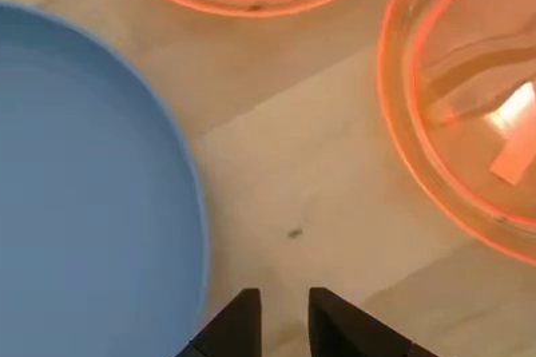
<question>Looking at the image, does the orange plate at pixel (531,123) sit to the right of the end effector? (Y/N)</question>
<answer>Y</answer>
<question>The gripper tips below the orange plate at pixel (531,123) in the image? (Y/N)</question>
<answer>Y</answer>
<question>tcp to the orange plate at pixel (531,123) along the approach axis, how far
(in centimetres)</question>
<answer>9.3</answer>
